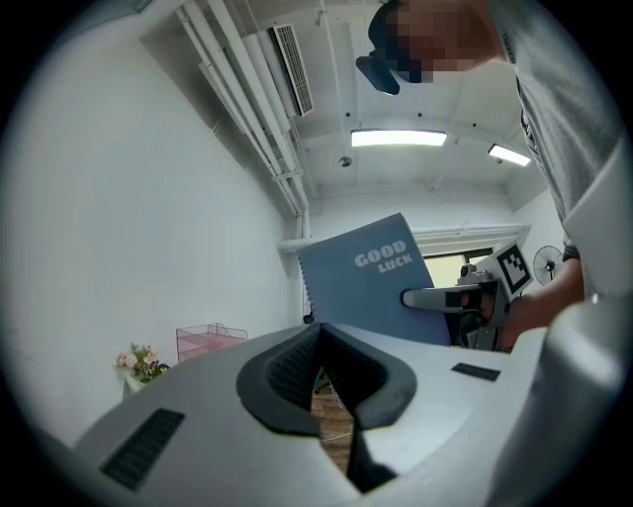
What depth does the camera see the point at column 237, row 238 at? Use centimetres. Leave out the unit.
127
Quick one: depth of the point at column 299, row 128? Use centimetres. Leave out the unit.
147
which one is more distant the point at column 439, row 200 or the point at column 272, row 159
point at column 439, row 200
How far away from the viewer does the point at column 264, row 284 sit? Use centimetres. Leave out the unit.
168
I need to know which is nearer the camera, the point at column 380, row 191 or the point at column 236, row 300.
point at column 236, row 300
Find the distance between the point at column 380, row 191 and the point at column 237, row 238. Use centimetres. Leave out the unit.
229
